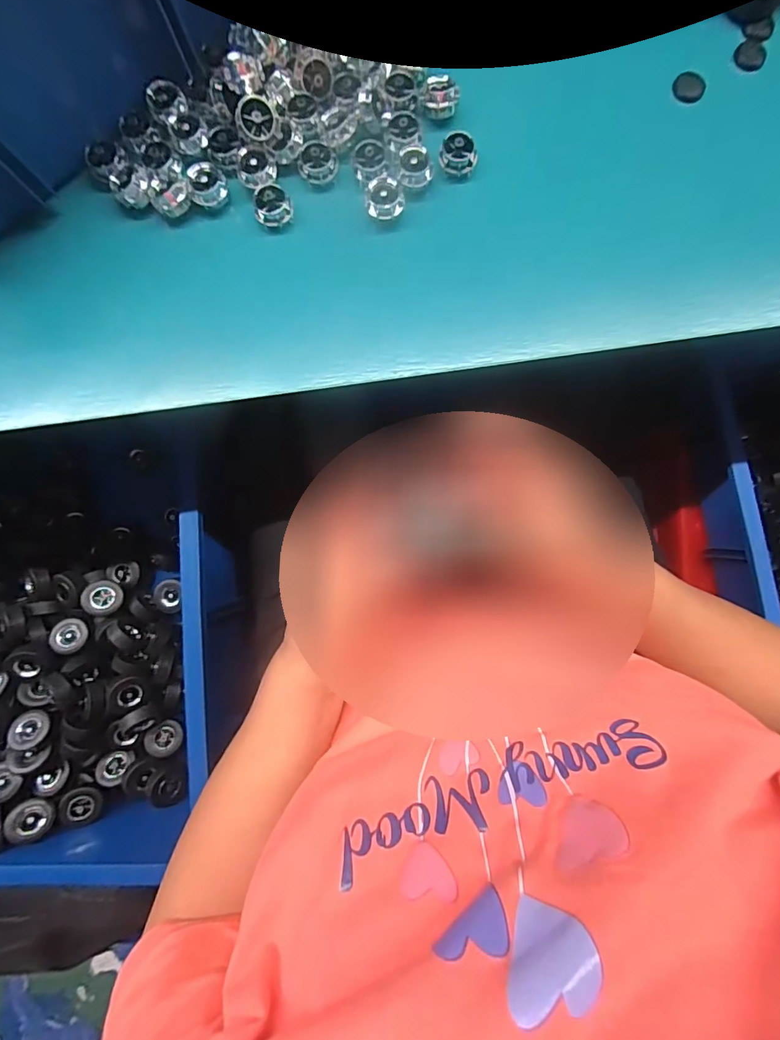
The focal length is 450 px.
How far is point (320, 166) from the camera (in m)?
0.288
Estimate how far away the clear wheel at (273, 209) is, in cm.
29.3
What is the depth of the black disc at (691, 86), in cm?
31.0
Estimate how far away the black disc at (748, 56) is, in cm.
32.1
